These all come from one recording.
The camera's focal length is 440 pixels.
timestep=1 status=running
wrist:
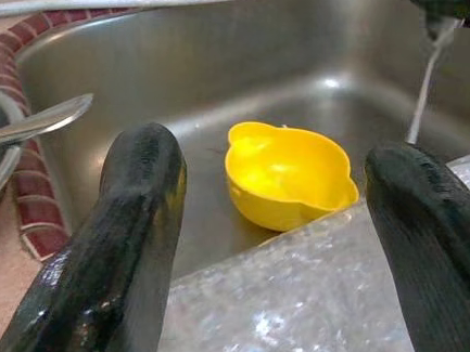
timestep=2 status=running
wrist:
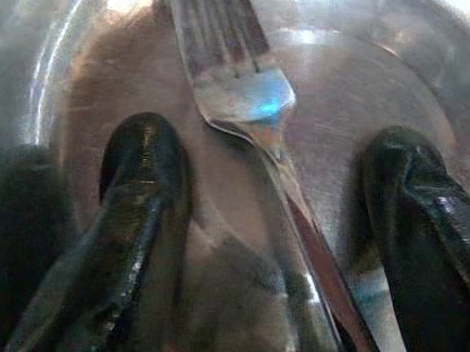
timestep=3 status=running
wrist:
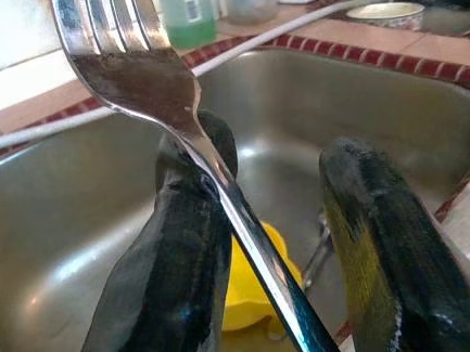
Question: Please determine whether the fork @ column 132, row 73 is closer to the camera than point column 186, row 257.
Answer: No

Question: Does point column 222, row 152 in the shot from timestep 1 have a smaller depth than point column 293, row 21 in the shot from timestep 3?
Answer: Yes

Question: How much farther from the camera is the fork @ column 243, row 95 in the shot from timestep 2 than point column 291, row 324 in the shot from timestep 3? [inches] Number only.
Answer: 1.6

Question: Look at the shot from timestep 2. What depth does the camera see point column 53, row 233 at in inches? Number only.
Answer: 3.9

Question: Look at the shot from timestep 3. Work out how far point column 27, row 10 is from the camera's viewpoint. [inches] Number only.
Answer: 17.1

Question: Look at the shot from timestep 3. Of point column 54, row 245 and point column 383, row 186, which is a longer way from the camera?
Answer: point column 54, row 245

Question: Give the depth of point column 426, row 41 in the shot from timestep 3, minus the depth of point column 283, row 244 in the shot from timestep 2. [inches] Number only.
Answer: 13.4

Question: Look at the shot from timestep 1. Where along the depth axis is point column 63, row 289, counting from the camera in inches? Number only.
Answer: 2.4

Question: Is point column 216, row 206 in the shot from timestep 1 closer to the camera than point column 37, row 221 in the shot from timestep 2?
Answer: No

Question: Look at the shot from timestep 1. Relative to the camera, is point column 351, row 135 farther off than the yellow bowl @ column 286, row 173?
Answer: Yes

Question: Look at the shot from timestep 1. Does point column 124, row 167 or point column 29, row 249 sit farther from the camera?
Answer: point column 29, row 249

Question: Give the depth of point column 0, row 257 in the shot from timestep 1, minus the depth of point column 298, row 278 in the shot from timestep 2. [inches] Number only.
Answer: 2.6

